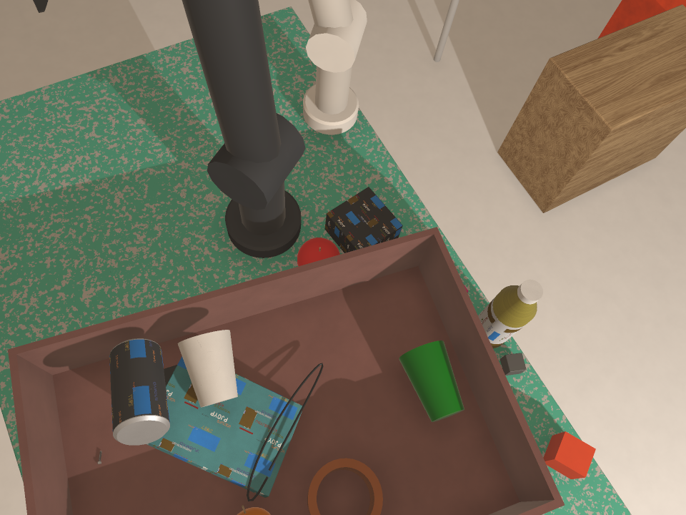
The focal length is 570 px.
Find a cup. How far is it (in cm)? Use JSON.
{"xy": [433, 380], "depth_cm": 79.5}
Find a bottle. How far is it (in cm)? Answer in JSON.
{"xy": [510, 311], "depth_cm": 77.0}
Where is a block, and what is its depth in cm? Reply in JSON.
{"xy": [513, 364], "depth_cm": 85.6}
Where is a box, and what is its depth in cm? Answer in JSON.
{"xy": [229, 430], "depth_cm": 75.9}
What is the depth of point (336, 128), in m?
1.019
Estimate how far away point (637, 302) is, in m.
1.905
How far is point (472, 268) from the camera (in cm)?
191.1
